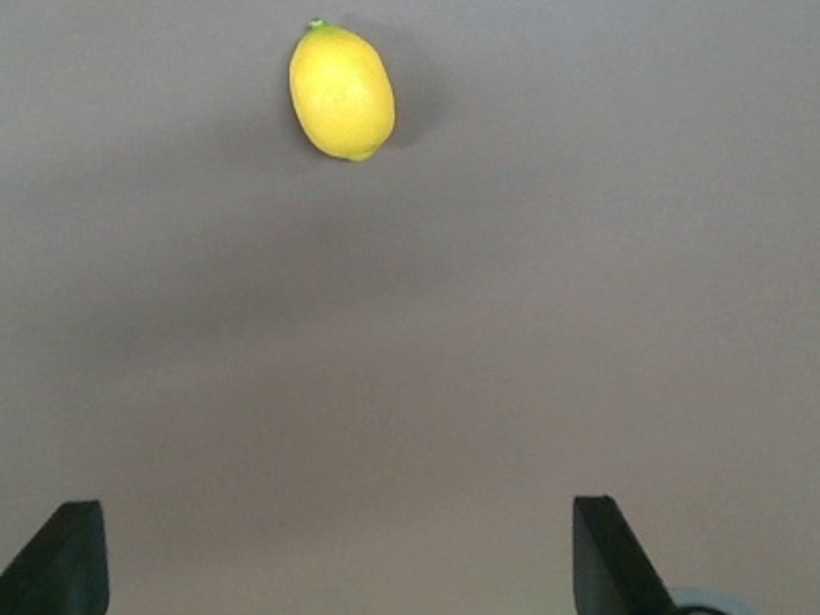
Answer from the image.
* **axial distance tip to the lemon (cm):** 33.1
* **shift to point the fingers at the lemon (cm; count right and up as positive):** -1.8, 10.2
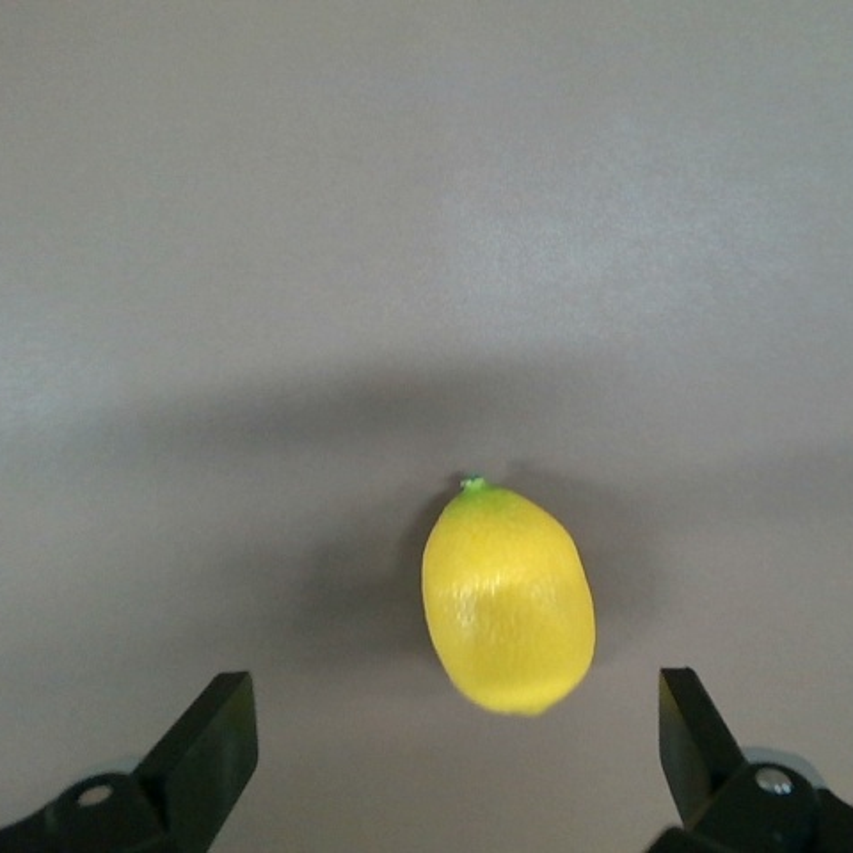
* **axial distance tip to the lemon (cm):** 6.8
